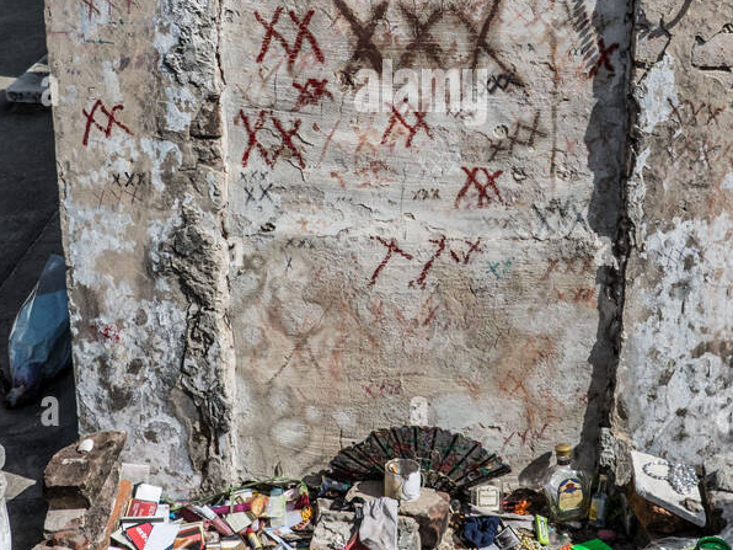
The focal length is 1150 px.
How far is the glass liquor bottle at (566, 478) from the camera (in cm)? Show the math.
Endpoints: (560, 442), (574, 523)
Real size ≈ 32.2 cm
Size in pixels = √((574 - 560)² + (523 - 442)²) = 82 px
Depth = focal length × real size / size in pixels = 1150 × 32.2 / 82 = 451.6 cm
